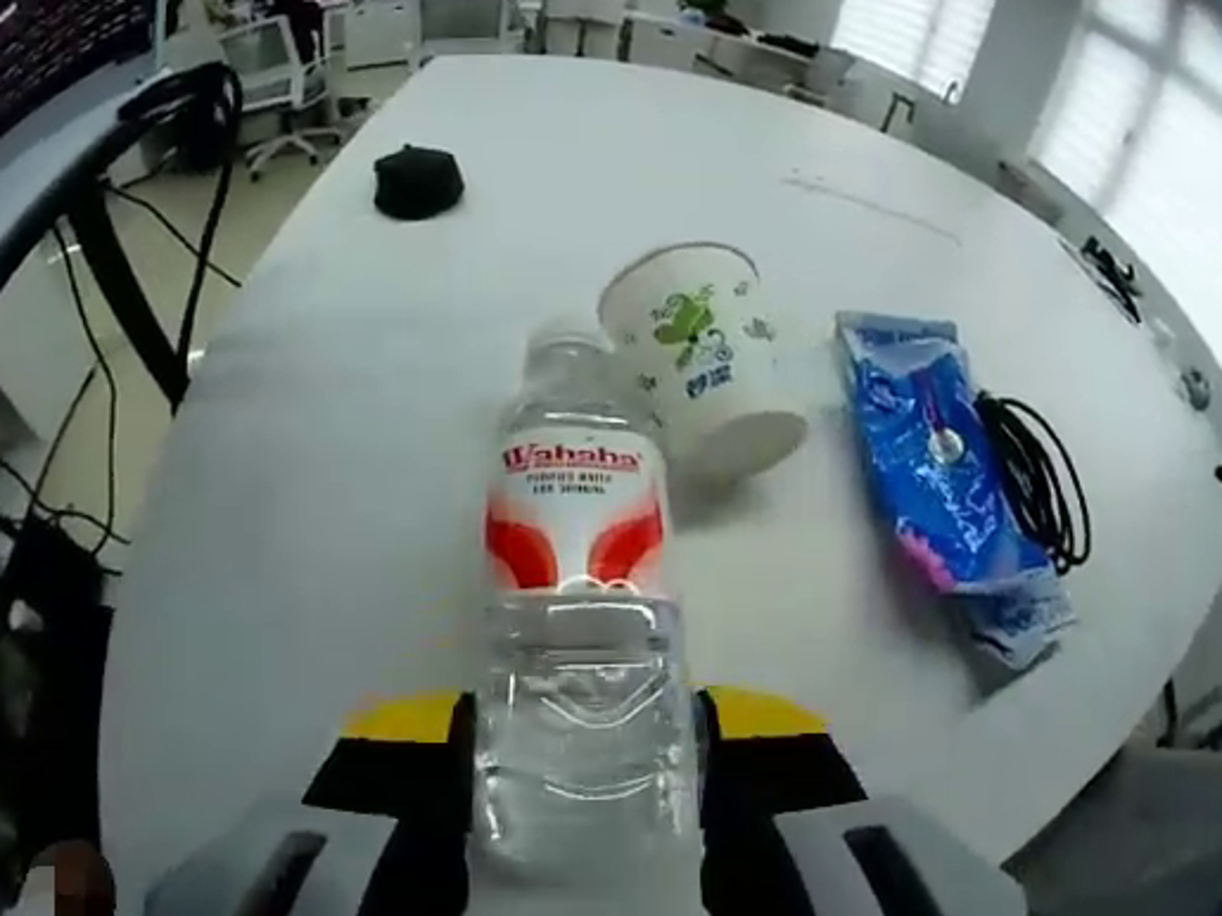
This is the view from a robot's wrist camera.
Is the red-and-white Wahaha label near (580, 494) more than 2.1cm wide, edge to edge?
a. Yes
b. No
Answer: a
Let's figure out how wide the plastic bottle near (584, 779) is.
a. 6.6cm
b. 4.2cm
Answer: b
